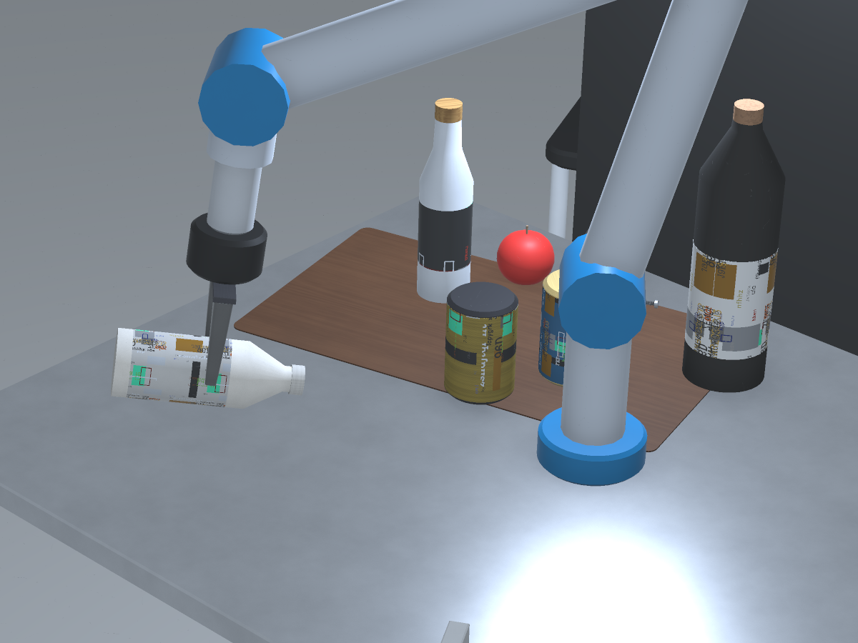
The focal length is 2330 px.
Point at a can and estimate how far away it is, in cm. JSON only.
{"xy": [480, 343], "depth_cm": 238.7}
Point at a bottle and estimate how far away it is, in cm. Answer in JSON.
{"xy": [734, 257], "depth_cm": 238.5}
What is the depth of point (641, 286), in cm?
221.0
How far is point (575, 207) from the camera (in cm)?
315.9
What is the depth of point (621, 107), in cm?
304.2
